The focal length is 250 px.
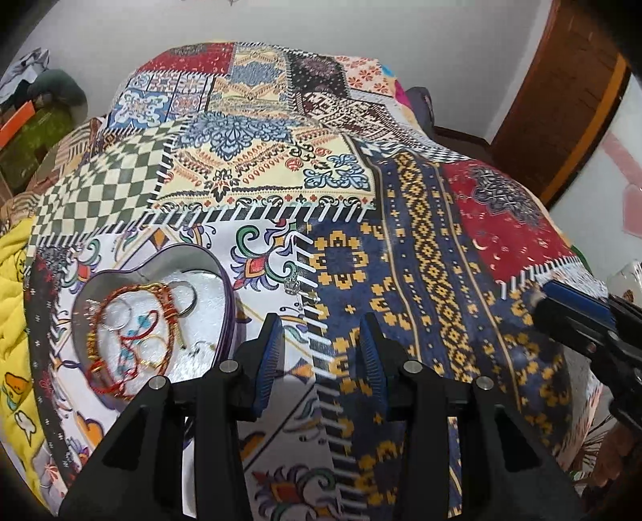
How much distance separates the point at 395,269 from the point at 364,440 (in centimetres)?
11.9

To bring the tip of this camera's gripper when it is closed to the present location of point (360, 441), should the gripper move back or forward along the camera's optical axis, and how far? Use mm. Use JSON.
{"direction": "back", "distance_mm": 26}

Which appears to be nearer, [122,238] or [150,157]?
[122,238]

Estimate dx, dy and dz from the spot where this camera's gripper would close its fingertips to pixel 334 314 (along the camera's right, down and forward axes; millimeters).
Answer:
(8, -1, 19)

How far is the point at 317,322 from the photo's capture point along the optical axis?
143mm

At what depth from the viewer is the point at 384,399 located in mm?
69

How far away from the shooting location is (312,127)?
229mm

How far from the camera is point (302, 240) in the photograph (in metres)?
0.166

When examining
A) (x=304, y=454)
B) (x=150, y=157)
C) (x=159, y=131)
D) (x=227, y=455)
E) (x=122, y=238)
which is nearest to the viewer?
(x=227, y=455)

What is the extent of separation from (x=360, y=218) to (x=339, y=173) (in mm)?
40

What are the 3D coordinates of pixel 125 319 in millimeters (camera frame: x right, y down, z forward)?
(-105, 33, 98)

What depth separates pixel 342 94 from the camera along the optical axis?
477 millimetres

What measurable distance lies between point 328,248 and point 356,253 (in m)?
0.020

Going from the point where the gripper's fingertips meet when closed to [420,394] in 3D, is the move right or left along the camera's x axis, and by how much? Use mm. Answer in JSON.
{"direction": "right", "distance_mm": 30}

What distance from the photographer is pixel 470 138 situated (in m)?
1.624

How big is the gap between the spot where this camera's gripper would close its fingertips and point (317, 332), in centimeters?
1.2

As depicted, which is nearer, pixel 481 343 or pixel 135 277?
pixel 135 277

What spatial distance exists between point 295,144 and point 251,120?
68 millimetres

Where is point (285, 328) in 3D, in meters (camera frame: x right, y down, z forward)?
(-0.021, 0.040, 0.137)

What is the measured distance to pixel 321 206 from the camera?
0.557ft

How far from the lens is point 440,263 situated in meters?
0.185

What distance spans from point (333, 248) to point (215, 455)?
0.146m

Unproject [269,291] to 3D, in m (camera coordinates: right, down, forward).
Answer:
(-0.032, 0.021, 0.150)

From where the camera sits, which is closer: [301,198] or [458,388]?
[458,388]

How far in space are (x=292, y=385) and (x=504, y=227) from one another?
0.725 feet

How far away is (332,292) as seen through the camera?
0.519 feet

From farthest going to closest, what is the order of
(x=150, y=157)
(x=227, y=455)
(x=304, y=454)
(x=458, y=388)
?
(x=150, y=157)
(x=304, y=454)
(x=458, y=388)
(x=227, y=455)
